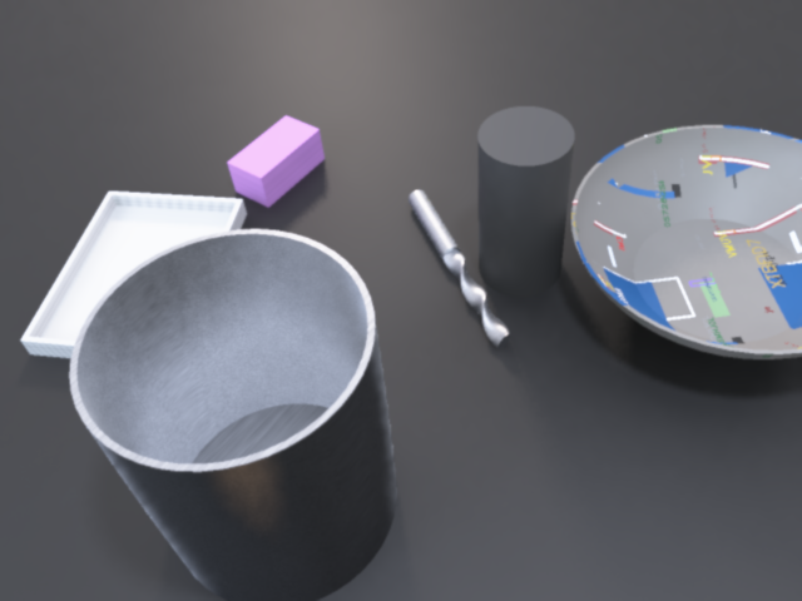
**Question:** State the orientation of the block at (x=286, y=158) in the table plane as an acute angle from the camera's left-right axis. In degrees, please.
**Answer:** 54°

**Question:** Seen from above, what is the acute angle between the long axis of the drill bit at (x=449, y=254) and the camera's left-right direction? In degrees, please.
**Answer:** 69°

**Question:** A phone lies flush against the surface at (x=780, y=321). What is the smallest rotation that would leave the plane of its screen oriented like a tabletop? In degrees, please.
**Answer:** 0°

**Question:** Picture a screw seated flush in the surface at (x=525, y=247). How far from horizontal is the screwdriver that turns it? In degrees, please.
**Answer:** 0°

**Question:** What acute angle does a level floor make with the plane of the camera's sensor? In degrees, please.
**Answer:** 41°

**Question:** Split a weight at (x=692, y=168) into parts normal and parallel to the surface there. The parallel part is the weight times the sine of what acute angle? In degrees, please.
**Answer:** 46°

